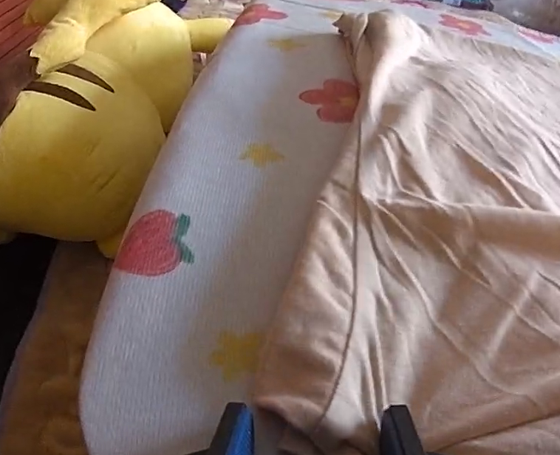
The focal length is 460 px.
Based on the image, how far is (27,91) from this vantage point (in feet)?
1.22

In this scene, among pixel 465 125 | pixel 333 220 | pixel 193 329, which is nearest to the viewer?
pixel 193 329

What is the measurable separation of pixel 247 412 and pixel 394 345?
46 mm

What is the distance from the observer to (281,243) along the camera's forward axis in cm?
16.0

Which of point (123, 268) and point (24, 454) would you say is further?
point (24, 454)

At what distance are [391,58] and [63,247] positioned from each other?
15.81 inches

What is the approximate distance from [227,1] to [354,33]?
3.062 ft

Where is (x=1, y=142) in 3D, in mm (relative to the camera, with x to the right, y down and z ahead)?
(-247, -86, 351)

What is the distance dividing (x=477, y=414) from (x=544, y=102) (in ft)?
0.77

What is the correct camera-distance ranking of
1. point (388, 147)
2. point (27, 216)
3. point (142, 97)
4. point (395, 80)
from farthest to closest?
point (142, 97) > point (27, 216) > point (395, 80) > point (388, 147)

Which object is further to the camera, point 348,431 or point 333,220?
point 333,220

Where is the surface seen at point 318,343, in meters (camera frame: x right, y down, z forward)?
(0.010, 0.031, 0.120)

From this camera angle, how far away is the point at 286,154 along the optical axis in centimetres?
19.9

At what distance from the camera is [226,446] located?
0.09 metres

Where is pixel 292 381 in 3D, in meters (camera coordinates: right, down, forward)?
(0.003, 0.040, 0.115)

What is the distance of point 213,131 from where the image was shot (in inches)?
8.35

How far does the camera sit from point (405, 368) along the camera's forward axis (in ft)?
0.39

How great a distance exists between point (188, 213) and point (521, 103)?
0.21 m

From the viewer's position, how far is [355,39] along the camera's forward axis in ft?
0.95

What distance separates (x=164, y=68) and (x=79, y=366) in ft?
1.15

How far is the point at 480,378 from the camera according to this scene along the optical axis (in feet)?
0.38

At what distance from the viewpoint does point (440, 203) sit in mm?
162

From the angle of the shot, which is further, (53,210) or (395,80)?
(53,210)
